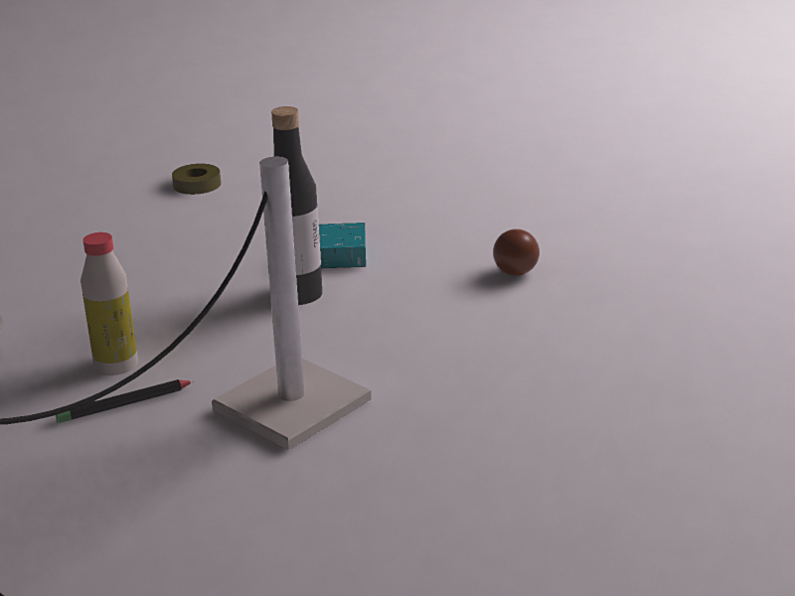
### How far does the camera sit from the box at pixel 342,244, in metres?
1.62

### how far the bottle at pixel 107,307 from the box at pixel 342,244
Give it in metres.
0.35

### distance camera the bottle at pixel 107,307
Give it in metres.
1.37

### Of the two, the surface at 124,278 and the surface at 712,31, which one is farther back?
surface at 712,31

